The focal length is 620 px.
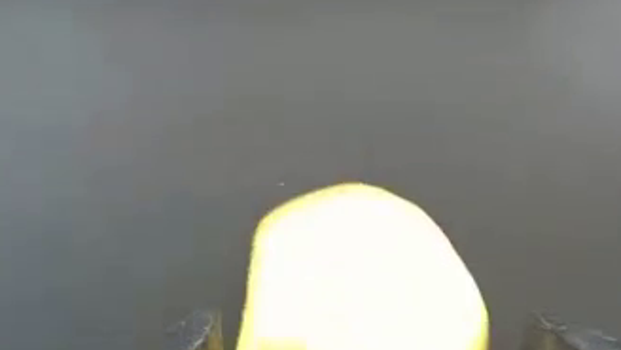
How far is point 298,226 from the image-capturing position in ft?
0.387

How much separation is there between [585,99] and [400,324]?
186 mm

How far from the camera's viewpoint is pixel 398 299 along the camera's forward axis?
0.110 meters

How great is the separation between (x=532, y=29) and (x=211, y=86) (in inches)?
6.17

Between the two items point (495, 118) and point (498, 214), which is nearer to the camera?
point (498, 214)

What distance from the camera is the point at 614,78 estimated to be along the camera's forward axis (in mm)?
271

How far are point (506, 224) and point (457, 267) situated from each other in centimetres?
8.4

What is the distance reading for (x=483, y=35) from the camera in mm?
267

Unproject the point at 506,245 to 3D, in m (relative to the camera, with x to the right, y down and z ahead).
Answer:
(0.061, 0.022, 0.190)

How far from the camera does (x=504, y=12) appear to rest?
285 mm

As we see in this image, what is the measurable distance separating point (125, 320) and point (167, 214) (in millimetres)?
34

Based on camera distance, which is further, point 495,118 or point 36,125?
point 495,118

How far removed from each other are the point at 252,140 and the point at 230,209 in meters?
0.029

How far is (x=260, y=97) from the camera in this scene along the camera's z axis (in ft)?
0.682

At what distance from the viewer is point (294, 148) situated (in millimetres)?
196

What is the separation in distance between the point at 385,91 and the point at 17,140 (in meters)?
0.123

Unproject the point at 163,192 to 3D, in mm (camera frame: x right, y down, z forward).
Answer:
(-41, 5, 173)

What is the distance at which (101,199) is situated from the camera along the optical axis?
0.166 metres

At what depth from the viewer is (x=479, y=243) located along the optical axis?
18.8cm

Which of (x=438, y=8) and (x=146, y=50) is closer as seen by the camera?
(x=146, y=50)

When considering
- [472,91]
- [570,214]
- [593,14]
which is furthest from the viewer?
[593,14]

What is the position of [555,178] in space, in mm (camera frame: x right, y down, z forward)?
(87, 2, 217)

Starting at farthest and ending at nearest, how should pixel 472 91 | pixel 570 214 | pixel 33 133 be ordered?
1. pixel 472 91
2. pixel 570 214
3. pixel 33 133
